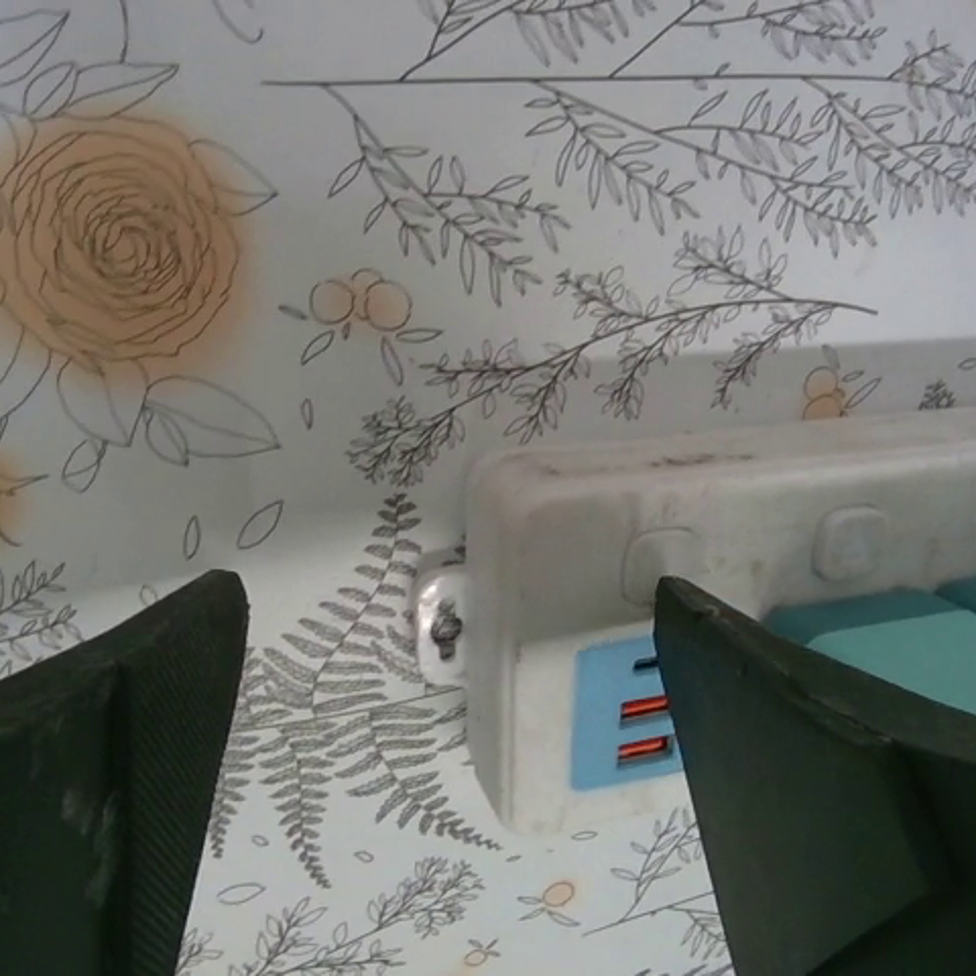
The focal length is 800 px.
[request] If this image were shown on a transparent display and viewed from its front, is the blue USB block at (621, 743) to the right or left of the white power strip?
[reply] left
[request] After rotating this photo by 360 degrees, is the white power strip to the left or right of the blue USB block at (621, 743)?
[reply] right
